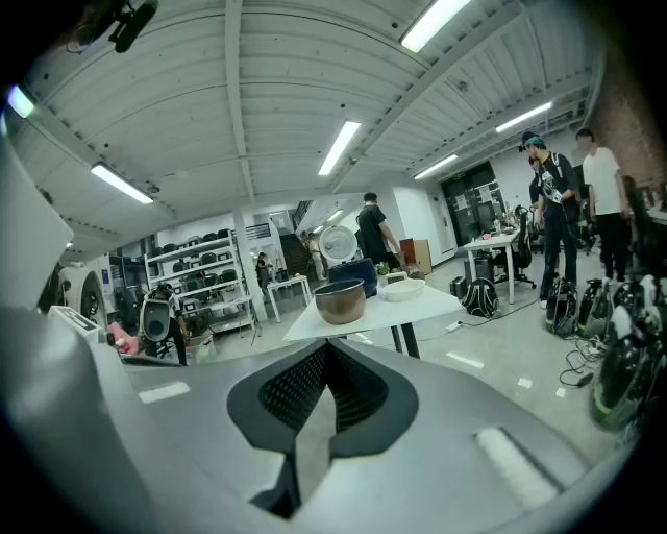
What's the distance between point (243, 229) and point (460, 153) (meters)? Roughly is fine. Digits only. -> 5.5
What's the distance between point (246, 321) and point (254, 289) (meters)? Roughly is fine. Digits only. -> 0.8
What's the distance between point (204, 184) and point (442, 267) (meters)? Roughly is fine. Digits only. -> 5.8
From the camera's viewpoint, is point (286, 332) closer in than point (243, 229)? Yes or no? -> Yes
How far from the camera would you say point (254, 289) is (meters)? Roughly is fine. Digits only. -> 3.3
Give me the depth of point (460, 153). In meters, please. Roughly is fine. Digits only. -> 2.7
